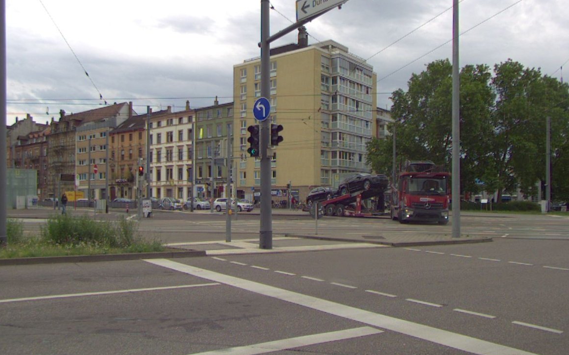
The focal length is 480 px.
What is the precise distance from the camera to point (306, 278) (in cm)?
812

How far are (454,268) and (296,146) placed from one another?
6305 centimetres

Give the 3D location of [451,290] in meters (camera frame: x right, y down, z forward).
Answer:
(2.49, 1.66, 7.64)

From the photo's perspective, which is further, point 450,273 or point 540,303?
point 450,273

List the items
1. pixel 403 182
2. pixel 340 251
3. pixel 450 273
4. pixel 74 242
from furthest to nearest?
pixel 403 182 > pixel 340 251 > pixel 74 242 > pixel 450 273

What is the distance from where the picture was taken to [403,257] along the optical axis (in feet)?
37.0

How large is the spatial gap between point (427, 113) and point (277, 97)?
2145cm

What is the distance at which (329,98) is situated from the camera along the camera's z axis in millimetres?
75262

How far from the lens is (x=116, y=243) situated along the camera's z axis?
11292 millimetres

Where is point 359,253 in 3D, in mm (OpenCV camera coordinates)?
(1758, 1748, 11807)

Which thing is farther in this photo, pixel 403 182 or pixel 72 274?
pixel 403 182

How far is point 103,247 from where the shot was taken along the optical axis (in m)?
10.2

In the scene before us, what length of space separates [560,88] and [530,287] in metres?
79.0

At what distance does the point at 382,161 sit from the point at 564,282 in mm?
61694

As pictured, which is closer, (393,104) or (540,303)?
(540,303)

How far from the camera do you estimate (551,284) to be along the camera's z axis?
8.62 meters

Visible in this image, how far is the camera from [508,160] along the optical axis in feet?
264

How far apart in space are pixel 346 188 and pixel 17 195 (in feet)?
110

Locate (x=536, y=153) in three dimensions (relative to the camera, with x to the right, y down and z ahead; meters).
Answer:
(33.69, -3.06, 70.44)

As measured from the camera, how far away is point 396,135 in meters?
69.7

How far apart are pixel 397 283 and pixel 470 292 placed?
105cm

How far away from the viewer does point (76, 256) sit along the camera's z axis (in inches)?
361

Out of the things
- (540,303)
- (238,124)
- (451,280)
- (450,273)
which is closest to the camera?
(540,303)
